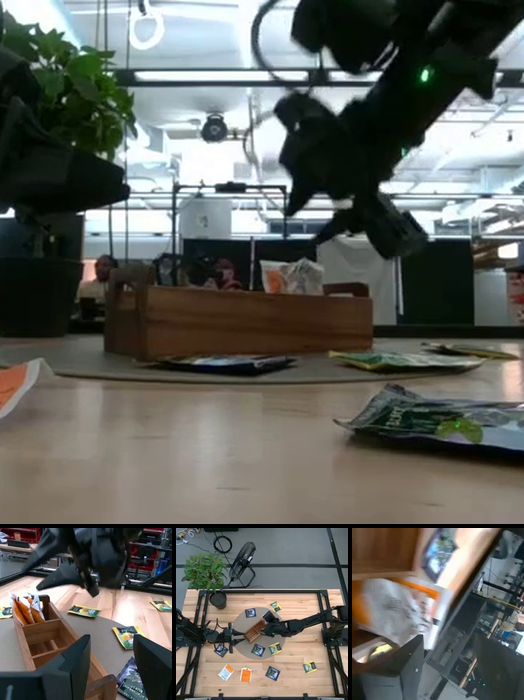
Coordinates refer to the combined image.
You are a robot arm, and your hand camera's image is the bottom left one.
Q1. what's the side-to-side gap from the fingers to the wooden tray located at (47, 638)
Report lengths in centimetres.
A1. 9.8 cm left

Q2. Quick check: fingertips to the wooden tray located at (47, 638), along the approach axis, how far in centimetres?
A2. 13.8 cm

